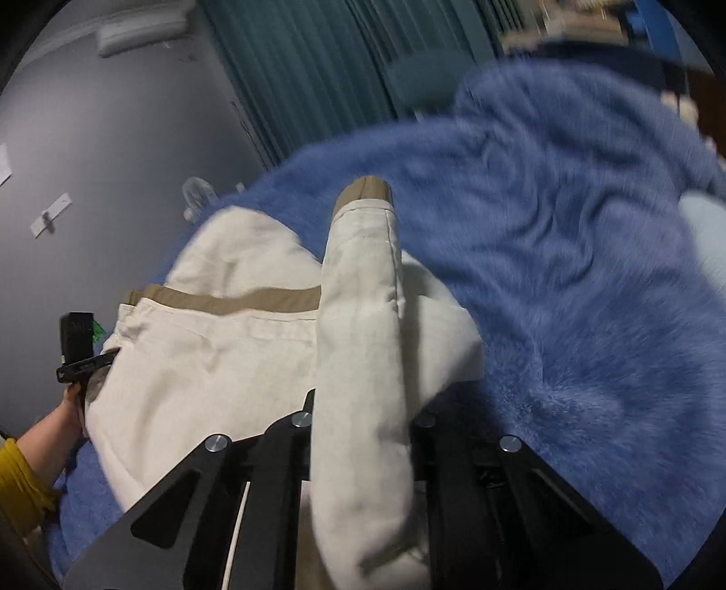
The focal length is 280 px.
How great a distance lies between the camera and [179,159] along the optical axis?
62.29 inches

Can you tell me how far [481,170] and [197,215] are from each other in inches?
71.60

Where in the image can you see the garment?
(213,363)

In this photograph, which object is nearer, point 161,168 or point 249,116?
point 161,168

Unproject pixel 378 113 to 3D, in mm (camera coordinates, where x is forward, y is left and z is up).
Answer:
(1717, -109, 1348)

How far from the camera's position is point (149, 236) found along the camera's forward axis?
4.897ft

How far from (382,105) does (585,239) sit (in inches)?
76.53

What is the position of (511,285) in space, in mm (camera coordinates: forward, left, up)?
(238, -139, 13)

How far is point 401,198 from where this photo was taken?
0.43 meters

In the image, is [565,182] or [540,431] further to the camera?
[565,182]

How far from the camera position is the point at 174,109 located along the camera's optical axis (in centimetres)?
141.6

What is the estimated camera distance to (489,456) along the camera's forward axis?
0.07 meters

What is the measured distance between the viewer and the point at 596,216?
22.4cm

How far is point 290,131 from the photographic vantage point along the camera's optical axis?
196.4 cm

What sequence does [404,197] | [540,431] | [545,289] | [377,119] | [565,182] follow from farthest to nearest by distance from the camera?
[377,119]
[404,197]
[565,182]
[545,289]
[540,431]

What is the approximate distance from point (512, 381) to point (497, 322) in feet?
0.18

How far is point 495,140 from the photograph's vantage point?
0.42m

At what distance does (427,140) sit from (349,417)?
0.56m

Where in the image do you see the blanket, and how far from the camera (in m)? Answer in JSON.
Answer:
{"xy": [567, 272], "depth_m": 0.232}
